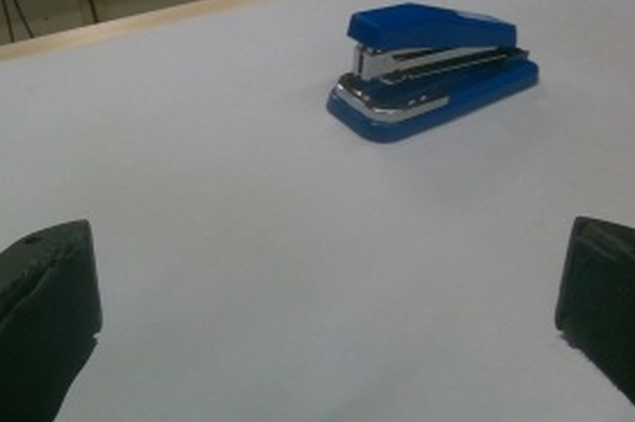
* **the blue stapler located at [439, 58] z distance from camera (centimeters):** 28.0
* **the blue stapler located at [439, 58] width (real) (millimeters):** 66
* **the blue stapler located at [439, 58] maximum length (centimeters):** 11.3
